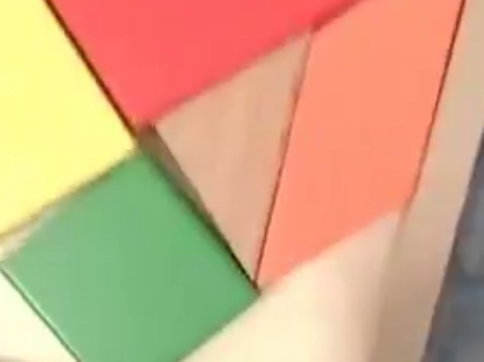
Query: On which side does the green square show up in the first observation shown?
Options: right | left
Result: left
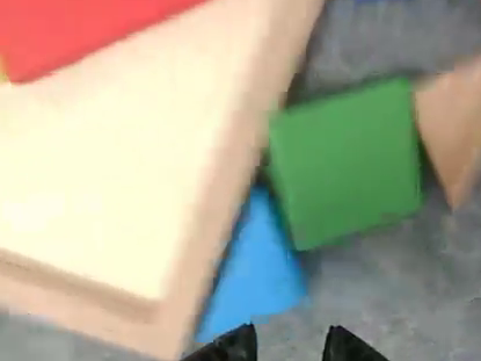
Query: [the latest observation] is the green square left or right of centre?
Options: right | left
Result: right
